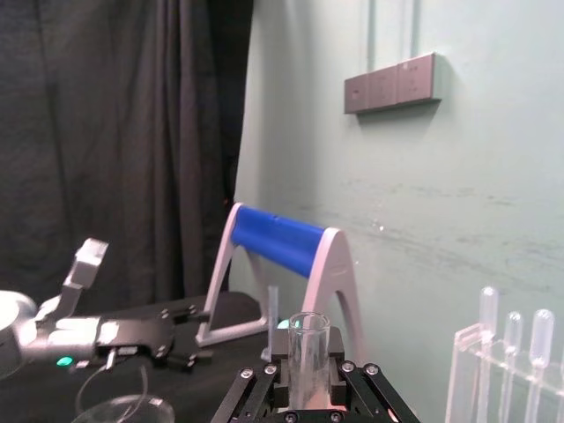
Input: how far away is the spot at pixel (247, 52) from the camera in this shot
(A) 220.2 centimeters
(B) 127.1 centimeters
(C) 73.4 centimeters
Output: (B) 127.1 centimeters
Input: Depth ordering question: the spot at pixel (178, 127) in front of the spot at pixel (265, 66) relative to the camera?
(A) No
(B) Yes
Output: (B) Yes
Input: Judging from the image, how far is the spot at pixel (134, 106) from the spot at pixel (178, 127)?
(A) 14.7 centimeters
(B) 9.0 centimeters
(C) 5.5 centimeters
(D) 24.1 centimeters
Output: (D) 24.1 centimeters
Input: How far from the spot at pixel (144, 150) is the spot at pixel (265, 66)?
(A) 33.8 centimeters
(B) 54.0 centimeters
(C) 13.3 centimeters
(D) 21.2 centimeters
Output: (B) 54.0 centimeters
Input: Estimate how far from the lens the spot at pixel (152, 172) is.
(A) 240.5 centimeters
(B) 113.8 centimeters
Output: (B) 113.8 centimeters
